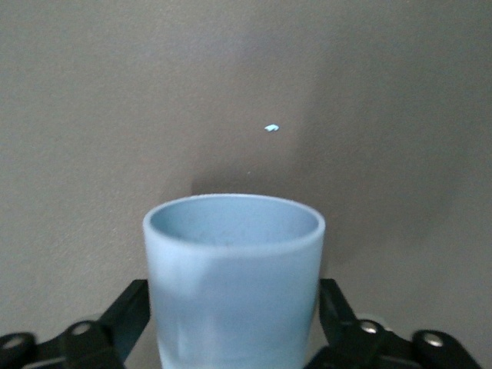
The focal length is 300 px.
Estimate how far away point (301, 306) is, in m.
0.122
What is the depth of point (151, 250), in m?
0.117
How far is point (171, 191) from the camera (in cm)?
16.8
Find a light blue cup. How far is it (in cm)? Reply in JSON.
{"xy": [234, 257], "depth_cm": 10.2}
